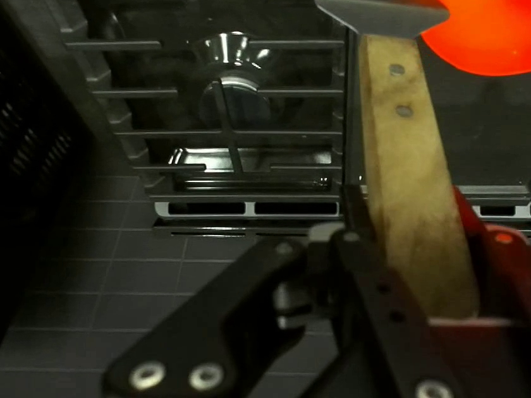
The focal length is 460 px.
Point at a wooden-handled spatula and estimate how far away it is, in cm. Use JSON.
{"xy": [407, 139], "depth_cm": 17.0}
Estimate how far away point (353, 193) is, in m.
0.157
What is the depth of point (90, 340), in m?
0.575
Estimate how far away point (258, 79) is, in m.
0.449
